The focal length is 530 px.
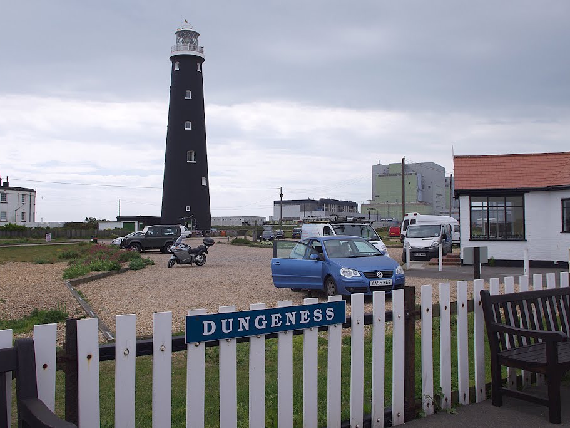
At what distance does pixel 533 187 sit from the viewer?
2128 cm

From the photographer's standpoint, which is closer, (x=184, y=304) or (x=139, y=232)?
(x=184, y=304)

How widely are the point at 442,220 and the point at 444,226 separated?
7.07m

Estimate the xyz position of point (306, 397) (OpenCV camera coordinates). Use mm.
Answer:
(161, 1348, 3872)

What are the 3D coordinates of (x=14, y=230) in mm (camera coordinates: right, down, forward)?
(-31239, 1882, 60477)

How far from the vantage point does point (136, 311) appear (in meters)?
10.5

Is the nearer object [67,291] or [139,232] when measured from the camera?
[67,291]

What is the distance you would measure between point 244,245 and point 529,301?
39.8 m

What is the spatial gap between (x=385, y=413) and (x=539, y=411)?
138 centimetres

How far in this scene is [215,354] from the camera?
6.81 metres

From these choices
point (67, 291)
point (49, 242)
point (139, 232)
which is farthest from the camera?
point (49, 242)

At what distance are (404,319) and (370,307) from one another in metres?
6.35

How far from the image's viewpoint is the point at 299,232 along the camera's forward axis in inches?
1932

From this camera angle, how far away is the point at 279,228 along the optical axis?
79558mm

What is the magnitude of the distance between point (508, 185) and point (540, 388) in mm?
18430

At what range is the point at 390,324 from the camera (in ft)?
28.5

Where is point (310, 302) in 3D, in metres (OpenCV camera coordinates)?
(0.18, 0.65, 3.88)

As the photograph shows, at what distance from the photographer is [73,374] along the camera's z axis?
2946mm

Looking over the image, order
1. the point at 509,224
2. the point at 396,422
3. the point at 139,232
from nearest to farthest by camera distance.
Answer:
the point at 396,422 → the point at 509,224 → the point at 139,232

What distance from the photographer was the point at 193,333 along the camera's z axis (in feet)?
10.8

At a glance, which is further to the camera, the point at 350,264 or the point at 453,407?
the point at 350,264

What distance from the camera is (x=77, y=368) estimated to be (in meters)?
2.95

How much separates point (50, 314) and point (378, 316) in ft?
23.4
